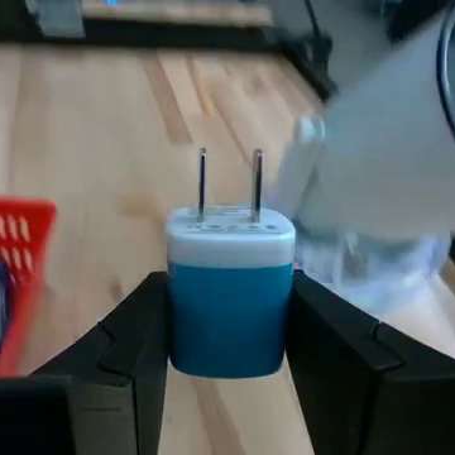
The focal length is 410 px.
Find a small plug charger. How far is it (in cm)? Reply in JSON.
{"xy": [228, 297], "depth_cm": 9.0}
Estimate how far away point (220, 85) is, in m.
0.507
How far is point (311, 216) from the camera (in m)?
0.277
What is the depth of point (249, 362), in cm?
9.3
